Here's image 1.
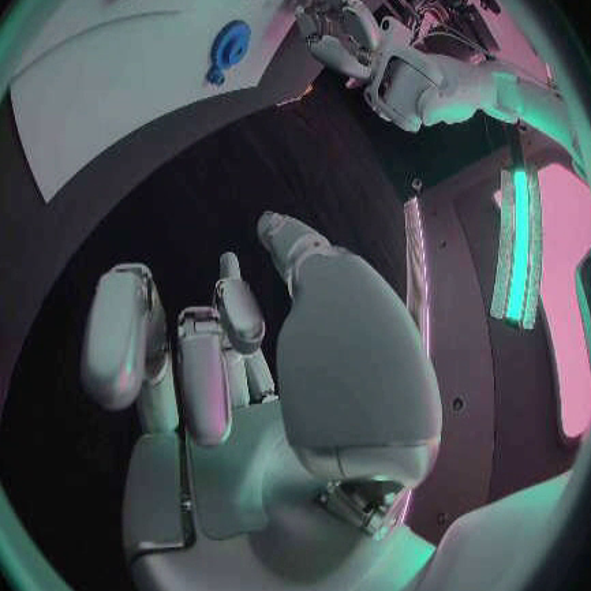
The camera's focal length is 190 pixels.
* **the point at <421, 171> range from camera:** 86.1 inches
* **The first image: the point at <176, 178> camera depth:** 9.8 inches
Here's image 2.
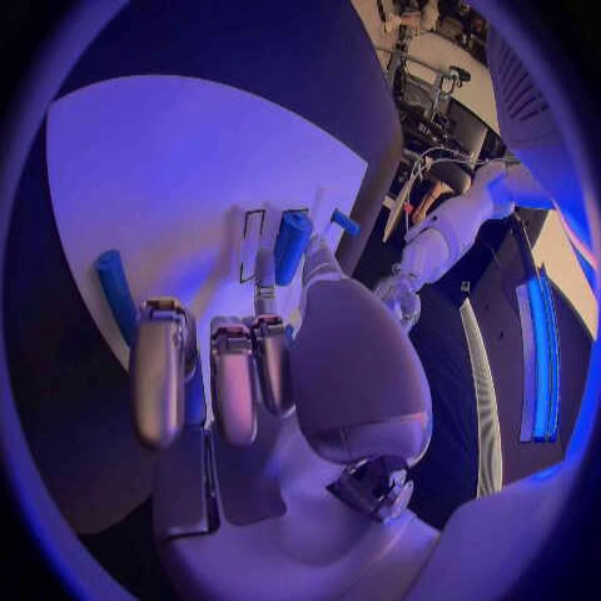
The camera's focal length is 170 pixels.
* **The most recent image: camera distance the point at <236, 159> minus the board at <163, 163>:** 1.4 inches
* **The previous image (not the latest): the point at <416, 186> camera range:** 92.8 inches
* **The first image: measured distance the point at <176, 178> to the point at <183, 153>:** 1.8 inches
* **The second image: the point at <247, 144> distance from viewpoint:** 3.8 inches
